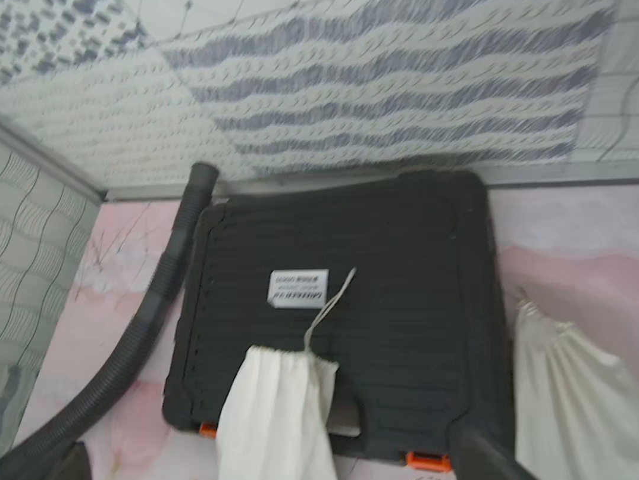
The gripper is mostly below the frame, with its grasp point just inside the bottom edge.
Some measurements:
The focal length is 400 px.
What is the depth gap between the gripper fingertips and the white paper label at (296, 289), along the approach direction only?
318 mm.
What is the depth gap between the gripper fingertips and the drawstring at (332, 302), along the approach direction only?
287 mm.
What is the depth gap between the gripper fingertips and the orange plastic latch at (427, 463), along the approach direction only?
167 mm.
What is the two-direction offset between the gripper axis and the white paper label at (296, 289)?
Right 27 mm / down 169 mm.
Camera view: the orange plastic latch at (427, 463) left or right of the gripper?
Right.
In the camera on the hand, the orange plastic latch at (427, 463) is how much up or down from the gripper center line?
Down 236 mm.
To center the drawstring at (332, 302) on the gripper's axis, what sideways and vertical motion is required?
Right 64 mm / down 163 mm.
